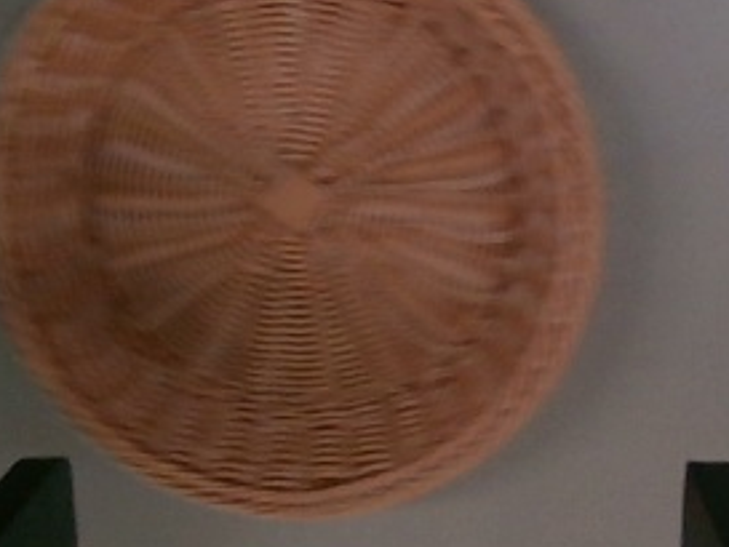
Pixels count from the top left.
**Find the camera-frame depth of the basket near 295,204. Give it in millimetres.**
I'd say 521 millimeters.

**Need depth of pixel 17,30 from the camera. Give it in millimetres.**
It's about 536 millimeters away.

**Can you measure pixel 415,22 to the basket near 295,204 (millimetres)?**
Just about 108 millimeters.

